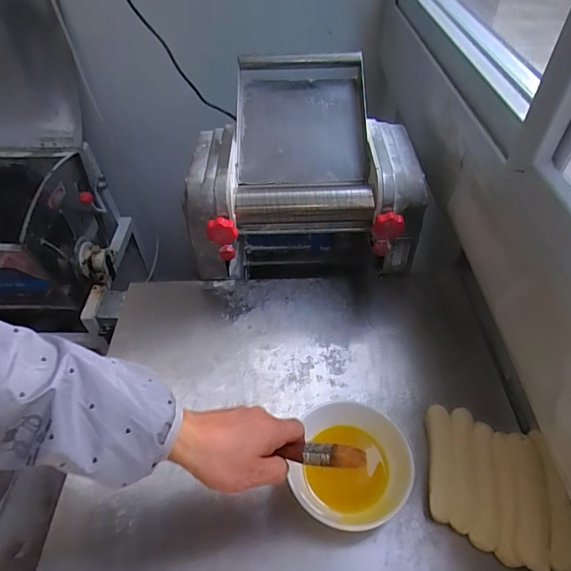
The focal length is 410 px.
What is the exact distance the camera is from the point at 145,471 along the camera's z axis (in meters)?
0.350

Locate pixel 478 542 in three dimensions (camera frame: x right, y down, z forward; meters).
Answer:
(0.216, 0.288, 0.464)

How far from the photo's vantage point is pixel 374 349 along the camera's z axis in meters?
0.645

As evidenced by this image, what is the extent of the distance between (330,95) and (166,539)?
2.555ft

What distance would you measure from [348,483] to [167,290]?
0.442 metres

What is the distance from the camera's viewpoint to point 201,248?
2.220ft

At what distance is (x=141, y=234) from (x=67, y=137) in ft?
2.057

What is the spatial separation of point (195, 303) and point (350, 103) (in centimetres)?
45.1

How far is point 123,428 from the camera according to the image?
344mm

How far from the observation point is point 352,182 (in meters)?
0.687

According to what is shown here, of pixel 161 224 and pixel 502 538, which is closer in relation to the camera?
pixel 502 538

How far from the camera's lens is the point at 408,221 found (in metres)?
0.642

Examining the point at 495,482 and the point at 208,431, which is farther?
the point at 495,482

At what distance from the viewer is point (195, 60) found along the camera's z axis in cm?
123.6

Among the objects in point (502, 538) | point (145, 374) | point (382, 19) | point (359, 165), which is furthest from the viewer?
point (382, 19)

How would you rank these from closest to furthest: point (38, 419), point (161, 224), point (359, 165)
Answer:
point (38, 419), point (359, 165), point (161, 224)

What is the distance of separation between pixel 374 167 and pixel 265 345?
1.083ft

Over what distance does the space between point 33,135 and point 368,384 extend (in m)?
1.068

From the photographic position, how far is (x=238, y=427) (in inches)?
15.56

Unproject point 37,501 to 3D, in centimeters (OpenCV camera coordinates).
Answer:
(-70.4, 61.3, 117.3)

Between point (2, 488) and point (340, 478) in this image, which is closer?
point (340, 478)

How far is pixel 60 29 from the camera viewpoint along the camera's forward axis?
1003 mm

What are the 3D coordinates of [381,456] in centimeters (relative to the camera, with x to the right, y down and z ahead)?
(11.4, 20.3, 49.2)
